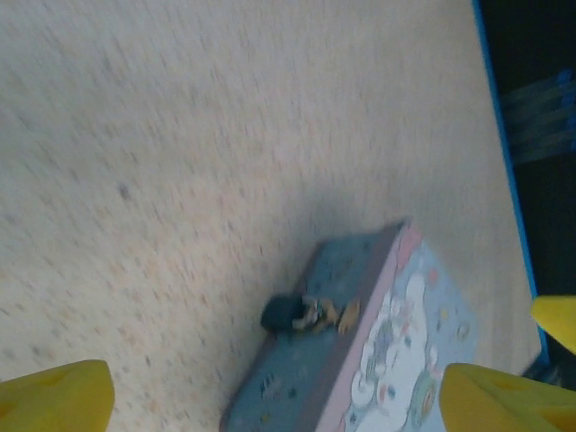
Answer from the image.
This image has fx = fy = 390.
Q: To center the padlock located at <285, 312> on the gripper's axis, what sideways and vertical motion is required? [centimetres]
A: To center the padlock located at <285, 312> on the tool axis, the gripper moves 0.6 centimeters to the right and 8.3 centimeters down.
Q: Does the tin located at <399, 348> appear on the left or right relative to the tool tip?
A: Right for the tin located at <399, 348>.
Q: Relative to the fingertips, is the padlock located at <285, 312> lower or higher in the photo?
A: In the photo, the padlock located at <285, 312> appears higher than the fingertips.
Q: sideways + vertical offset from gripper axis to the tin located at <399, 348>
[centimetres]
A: Aligning the claw with the tin located at <399, 348> in the end effector's frame takes 7.4 centimeters to the right and 9.2 centimeters down.
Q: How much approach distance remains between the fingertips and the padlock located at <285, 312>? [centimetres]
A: Still 13.4 centimeters.
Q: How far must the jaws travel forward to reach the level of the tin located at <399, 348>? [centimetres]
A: Roughly 11.2 centimeters ahead of the tips.
